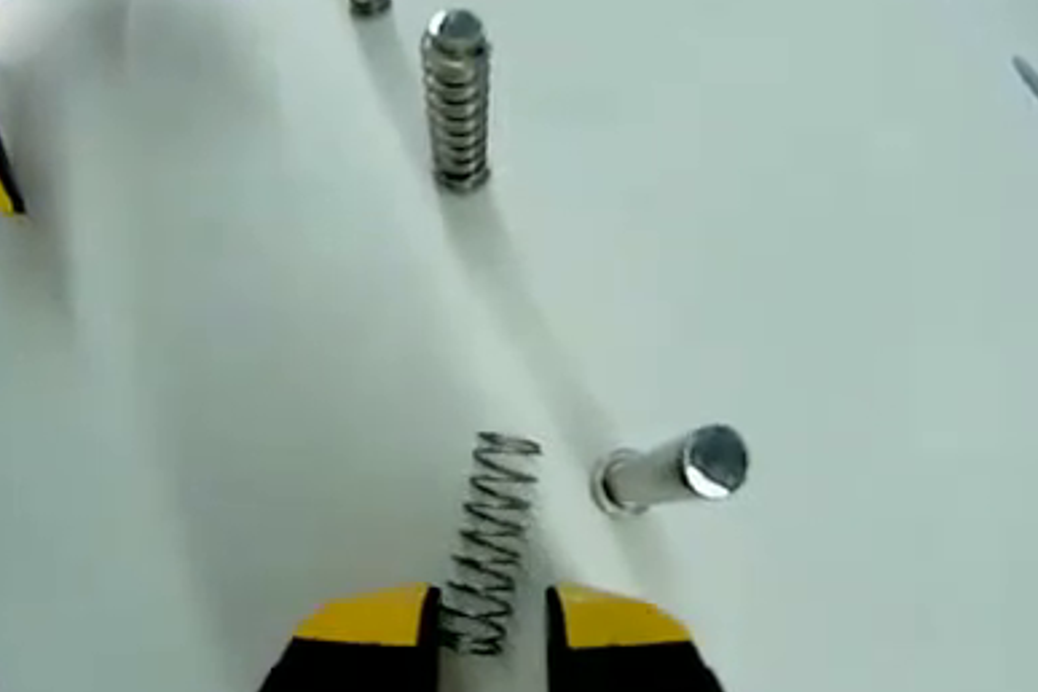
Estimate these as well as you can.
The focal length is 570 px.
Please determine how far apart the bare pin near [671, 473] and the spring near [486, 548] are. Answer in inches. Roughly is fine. 2 in
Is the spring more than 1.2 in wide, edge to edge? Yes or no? no
